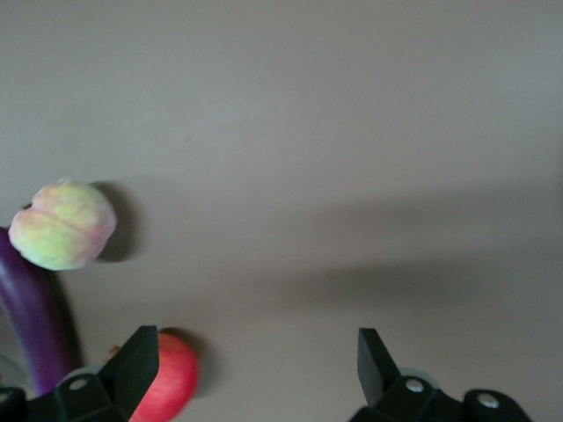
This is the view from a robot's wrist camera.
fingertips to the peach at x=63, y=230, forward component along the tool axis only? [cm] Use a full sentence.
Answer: Along where the gripper points, the separation between its tips and the peach at x=63, y=230 is 10.9 cm.
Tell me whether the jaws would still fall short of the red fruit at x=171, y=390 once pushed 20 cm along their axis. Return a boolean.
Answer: False
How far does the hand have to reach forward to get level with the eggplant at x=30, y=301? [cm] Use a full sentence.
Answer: Ignoring sideways offset, the eggplant at x=30, y=301 is ahead of the fingertips along the approach axis by 15.5 cm.
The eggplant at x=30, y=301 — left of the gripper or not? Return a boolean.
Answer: True
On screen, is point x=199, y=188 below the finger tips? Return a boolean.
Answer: False.
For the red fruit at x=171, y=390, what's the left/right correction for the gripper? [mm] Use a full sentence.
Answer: To be in line with the red fruit at x=171, y=390, the fingertips should slide 83 mm to the left.
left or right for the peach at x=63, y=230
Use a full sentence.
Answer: Relative to my fingers, the peach at x=63, y=230 is on my left.
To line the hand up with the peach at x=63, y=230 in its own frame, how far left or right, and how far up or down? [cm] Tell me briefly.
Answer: Shift 16.2 cm to the left and 3.3 cm up.
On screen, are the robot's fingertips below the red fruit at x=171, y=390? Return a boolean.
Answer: False.
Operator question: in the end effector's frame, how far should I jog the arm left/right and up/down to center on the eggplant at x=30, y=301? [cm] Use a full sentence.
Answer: Move the gripper 22.8 cm to the left and 4.3 cm down.
